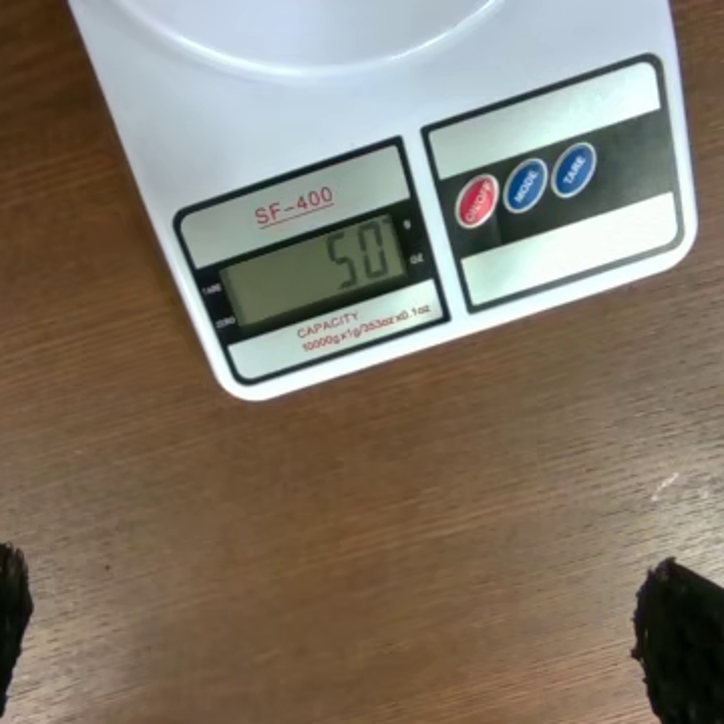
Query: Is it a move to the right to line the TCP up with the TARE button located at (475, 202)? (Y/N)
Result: Y
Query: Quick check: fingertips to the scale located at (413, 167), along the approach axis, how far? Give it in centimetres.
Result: The scale located at (413, 167) is 11.8cm ahead.
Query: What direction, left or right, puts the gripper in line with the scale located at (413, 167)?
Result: Easy: right.
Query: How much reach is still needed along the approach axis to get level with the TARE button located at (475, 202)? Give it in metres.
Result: 0.118m more.
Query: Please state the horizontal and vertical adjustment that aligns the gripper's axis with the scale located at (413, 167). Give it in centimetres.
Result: Move the gripper 2.0cm to the right and 4.1cm up.
